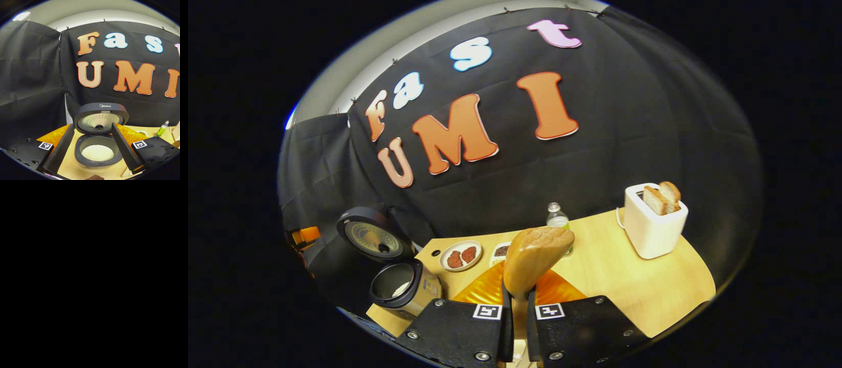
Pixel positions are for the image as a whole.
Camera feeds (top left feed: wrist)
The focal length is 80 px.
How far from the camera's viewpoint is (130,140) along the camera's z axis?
7.8 cm

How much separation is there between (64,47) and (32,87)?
2.383 ft

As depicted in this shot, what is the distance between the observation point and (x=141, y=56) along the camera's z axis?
1.756 ft

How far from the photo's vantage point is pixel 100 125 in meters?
0.351

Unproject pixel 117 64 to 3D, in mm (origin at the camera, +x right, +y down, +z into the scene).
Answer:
(247, -266, 659)

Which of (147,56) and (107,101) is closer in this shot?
(147,56)

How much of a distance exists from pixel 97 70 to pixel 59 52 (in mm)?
648

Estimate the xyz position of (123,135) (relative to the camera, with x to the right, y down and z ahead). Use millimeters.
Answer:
(51, 78, 95)

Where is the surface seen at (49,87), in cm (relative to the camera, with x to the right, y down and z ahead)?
(-45.2, -3.1, 81.3)

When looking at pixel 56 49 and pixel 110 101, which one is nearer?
pixel 110 101

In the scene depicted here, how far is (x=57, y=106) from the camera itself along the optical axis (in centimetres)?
93.6

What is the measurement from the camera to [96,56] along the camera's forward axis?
76.5 centimetres

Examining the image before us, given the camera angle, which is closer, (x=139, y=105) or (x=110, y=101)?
(x=139, y=105)

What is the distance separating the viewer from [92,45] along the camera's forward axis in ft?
2.474

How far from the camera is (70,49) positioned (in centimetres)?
93.2

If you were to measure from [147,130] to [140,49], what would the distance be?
2.783 ft

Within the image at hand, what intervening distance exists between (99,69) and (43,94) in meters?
0.648

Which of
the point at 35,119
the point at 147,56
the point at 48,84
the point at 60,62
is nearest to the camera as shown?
the point at 147,56

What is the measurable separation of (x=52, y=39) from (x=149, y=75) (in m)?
1.217

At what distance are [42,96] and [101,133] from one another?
67.3 centimetres

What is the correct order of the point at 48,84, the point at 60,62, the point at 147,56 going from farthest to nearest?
1. the point at 60,62
2. the point at 48,84
3. the point at 147,56

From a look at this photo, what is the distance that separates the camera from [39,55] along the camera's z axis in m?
0.646

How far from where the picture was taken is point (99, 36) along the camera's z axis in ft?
2.300
